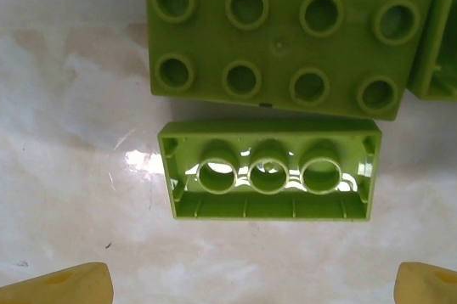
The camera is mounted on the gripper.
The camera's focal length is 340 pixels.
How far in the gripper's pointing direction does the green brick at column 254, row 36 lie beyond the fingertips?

11 mm.

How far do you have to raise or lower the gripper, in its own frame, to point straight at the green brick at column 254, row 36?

63 mm up.

